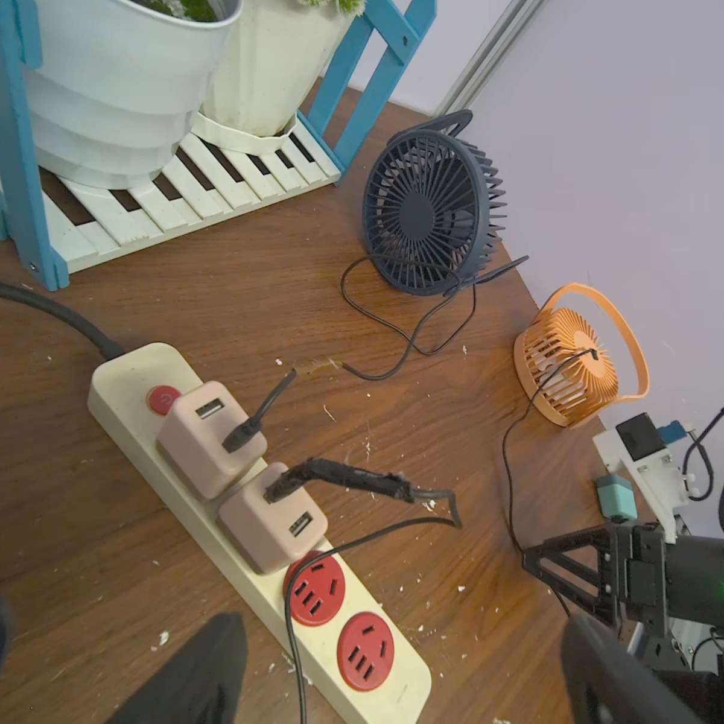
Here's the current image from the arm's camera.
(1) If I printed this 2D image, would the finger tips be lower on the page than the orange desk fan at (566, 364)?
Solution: Yes.
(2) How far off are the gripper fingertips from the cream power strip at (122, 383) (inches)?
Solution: My estimate: 7.7 inches.
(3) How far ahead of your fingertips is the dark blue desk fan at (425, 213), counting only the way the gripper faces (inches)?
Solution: Still 13.3 inches.
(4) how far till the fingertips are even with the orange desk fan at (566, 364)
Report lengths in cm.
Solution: 36.7 centimetres along the approach axis.
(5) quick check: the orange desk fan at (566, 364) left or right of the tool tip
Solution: Right!
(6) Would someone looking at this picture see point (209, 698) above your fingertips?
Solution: No.
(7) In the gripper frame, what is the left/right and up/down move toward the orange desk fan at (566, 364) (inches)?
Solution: Go 7.5 inches to the right and 3.9 inches down.
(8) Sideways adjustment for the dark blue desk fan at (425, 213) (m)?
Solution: Looks like 0.023 metres to the right.
